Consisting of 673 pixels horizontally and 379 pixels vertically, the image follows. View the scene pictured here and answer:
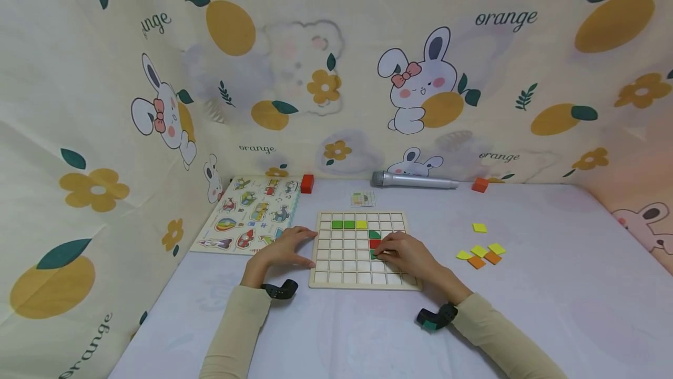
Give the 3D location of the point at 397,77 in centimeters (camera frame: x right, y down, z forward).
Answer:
(12.8, -23.8, 48.4)

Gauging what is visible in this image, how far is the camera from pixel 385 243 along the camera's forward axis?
507 millimetres

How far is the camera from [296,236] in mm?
532

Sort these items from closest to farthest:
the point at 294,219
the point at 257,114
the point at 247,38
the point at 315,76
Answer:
the point at 247,38 → the point at 315,76 → the point at 257,114 → the point at 294,219

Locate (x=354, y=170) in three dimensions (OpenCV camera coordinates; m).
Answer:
(0.067, -0.060, 0.721)

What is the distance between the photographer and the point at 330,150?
0.654 metres

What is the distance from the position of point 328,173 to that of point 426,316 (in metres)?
0.455

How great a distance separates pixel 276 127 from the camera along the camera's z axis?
23.57 inches

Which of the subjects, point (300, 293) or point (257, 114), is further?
point (257, 114)

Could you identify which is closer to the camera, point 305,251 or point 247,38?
point 247,38

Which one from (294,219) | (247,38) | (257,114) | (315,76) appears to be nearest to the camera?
(247,38)

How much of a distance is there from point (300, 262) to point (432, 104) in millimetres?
453

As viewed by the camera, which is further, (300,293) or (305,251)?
(305,251)

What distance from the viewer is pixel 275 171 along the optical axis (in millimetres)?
756

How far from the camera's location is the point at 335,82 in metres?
0.500

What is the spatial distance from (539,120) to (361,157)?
401mm

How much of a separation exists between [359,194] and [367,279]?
26.9cm

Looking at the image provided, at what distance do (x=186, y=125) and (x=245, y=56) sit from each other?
195mm

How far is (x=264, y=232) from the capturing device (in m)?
0.612

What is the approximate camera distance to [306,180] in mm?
724

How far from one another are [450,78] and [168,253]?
666 millimetres

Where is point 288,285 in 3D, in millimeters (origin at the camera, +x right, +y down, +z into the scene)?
(-78, 197, 463)

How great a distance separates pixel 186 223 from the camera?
21.72 inches
